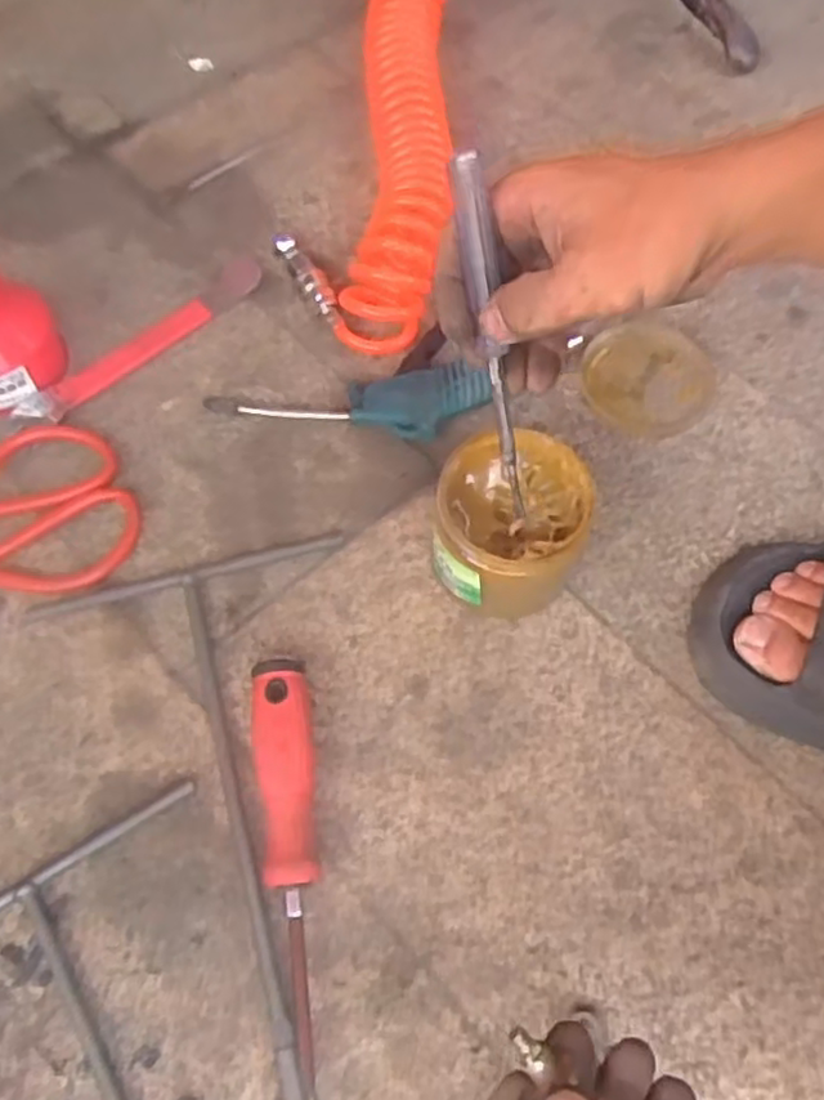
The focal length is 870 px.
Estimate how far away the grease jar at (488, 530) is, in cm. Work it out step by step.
Opposite edges: (516, 429), (516, 619)
Real span ≈ 10.6 cm
Span in pixels = 619 - 429 = 190 px
Distance from the camera = focal length · real span / span in pixels = 870 · 10.6 / 190 = 48.5 cm
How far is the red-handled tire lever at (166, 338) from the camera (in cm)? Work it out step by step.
Opposite edges: (47, 415), (259, 265)
Real span ≈ 17.2 cm
Span in pixels = √((259 - 47)² + (415 - 265)²) = 260 px
Distance from the camera = focal length · real span / span in pixels = 870 · 17.2 / 260 = 57.6 cm
